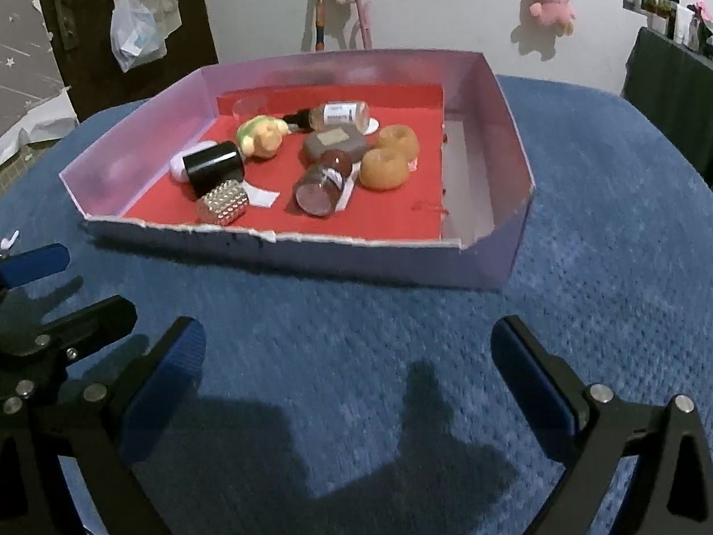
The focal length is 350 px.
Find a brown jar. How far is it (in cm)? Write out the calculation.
Position in the image: (318, 190)
Endpoints: (305, 173), (343, 190)
Apparent size = √((343 − 305)² + (190 − 173)²) = 42 px
True size ≈ 2.7 cm
Distance = focal length × true size / apparent size = 350 × 2.7 / 42 = 22.5 cm
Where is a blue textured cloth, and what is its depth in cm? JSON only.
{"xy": [356, 426], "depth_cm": 13.0}
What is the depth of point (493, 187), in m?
0.222
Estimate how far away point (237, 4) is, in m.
1.264
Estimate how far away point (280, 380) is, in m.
0.150
